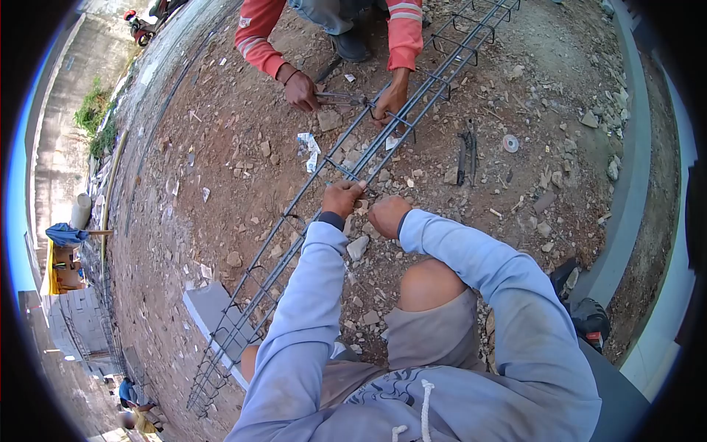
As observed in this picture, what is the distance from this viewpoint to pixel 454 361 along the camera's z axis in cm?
30.6

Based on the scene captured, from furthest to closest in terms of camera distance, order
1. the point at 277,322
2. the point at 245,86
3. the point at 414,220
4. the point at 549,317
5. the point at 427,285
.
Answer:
the point at 245,86, the point at 414,220, the point at 427,285, the point at 277,322, the point at 549,317

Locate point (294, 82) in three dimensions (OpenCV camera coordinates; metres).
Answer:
(-0.167, -0.371, 0.515)

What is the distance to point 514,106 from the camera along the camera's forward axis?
55.3cm

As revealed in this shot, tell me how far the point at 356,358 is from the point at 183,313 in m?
1.034

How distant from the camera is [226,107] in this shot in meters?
0.872

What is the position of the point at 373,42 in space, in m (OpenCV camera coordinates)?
(0.067, -0.688, 0.678)

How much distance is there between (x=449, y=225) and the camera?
1.129 feet

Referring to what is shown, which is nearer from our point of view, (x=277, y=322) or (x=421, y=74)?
(x=277, y=322)

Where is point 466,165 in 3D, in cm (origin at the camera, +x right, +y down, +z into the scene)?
(33.0, -16.2, 61.0)

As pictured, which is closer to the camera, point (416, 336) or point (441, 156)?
point (416, 336)

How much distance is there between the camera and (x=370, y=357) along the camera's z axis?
2.166 feet

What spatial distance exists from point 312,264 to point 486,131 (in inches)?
25.15

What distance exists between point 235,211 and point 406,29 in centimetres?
86.2

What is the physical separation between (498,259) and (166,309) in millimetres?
1684

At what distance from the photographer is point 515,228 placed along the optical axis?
56.2cm

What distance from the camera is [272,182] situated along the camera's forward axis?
30.94 inches

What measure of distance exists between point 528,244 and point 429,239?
1.483 feet

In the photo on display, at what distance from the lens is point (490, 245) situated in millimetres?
276

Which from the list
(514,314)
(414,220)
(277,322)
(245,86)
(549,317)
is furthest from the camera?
(245,86)

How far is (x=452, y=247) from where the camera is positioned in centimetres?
32.1

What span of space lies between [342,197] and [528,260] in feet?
1.124

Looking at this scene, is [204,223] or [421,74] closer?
[421,74]
